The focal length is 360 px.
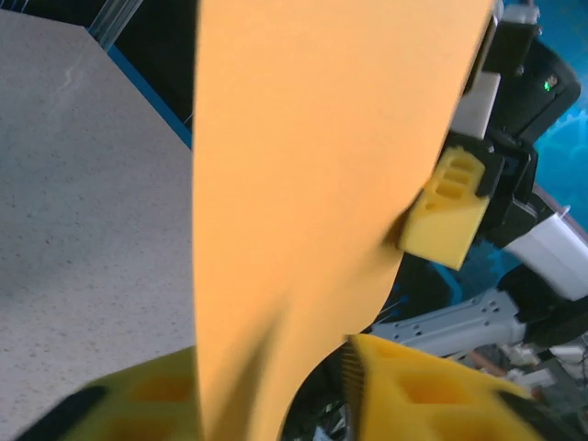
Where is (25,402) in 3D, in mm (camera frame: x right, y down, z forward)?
(-229, 156, 302)

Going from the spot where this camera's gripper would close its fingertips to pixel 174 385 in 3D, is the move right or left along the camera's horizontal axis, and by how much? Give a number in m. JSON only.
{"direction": "left", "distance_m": 0.025}

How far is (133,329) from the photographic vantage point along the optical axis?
0.416 m

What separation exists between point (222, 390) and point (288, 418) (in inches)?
20.39

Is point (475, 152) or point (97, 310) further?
point (97, 310)

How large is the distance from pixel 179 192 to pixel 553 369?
65.9 cm

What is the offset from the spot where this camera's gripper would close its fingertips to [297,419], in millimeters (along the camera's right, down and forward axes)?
(3, 253, 420)

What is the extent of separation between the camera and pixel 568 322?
1.372 feet

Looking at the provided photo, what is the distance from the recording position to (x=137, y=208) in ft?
1.760

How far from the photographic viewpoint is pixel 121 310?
1.372ft

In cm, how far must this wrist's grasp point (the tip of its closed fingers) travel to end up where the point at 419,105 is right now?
8.0

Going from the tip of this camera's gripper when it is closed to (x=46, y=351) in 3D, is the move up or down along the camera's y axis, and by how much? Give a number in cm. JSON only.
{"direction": "down", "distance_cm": 9.0}

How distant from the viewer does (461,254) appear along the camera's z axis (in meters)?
0.150

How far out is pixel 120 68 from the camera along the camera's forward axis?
77.1 centimetres

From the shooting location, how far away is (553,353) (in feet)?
1.749

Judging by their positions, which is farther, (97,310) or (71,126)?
(71,126)

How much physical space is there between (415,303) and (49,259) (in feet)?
2.258

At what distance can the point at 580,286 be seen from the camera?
1.294ft

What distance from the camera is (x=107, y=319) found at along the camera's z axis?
0.399 m

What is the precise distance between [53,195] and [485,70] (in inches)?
18.76

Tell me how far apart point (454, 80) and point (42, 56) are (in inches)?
27.02

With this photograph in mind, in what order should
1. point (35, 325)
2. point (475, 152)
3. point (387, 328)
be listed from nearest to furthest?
1. point (475, 152)
2. point (35, 325)
3. point (387, 328)

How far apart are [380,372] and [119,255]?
1.520ft

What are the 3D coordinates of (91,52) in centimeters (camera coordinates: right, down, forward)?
(-39.4, -32.5, 68.8)

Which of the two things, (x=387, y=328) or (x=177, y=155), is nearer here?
(x=387, y=328)

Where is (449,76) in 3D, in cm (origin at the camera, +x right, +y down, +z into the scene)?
(5.1, -4.7, 11.5)

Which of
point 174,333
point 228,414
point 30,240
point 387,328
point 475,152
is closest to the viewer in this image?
point 228,414
